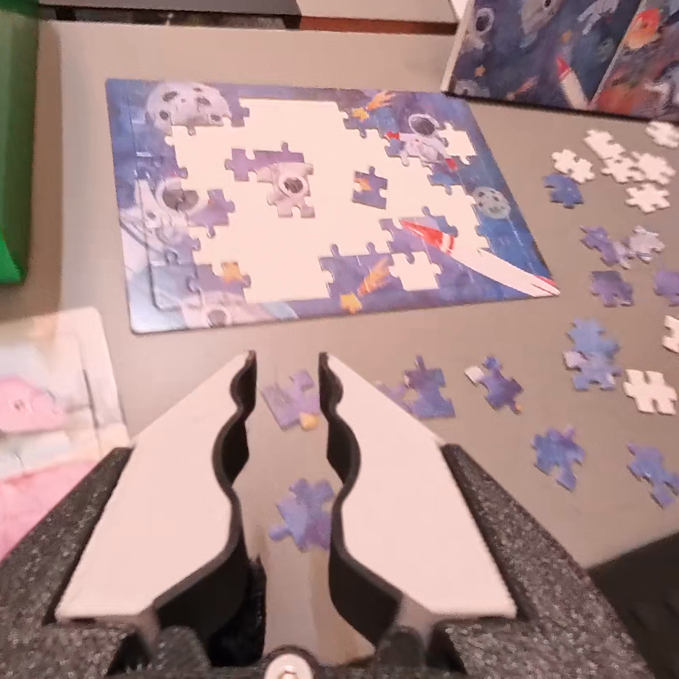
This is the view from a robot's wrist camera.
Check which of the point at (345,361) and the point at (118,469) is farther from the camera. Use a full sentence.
As for the point at (345,361) and the point at (118,469), the farther away is the point at (345,361).
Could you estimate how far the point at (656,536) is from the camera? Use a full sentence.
The point at (656,536) sits 268 millimetres from the camera.
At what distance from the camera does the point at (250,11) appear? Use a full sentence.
The picture puts the point at (250,11) at a depth of 422 millimetres.
